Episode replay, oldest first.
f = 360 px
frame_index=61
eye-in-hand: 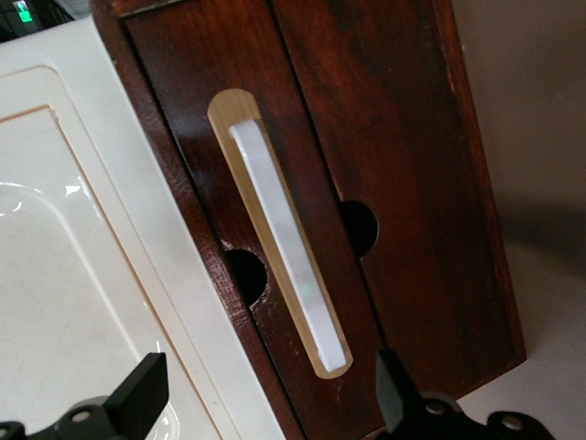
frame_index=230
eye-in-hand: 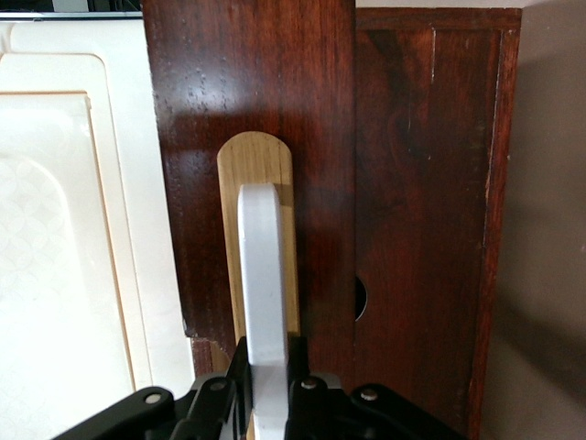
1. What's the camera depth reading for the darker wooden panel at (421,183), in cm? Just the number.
22.2
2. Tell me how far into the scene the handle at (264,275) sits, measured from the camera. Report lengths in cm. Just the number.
12.3
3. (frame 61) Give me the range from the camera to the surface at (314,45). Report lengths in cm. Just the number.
21.4
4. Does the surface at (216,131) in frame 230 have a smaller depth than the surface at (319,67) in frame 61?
Yes
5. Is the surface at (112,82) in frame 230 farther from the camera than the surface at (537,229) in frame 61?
No
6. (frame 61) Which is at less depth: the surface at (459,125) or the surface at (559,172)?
surface at (559,172)
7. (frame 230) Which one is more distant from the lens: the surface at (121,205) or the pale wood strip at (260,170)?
surface at (121,205)
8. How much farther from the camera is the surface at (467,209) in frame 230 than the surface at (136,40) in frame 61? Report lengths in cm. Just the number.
3.3
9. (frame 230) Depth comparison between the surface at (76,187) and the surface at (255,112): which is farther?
surface at (76,187)
